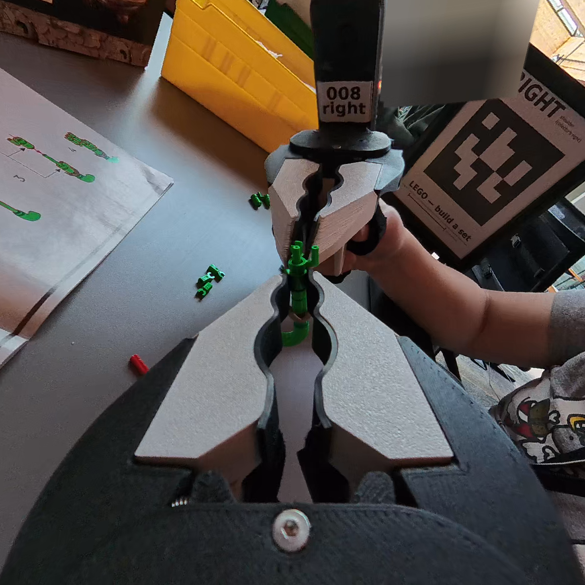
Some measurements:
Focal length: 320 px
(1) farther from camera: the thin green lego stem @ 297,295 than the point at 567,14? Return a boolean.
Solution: False
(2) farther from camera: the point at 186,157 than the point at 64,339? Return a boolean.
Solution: True
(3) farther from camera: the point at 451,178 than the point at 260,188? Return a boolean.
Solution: True
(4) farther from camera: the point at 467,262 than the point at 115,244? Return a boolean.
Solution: True
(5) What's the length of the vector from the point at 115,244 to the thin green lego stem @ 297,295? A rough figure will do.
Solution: 16 cm
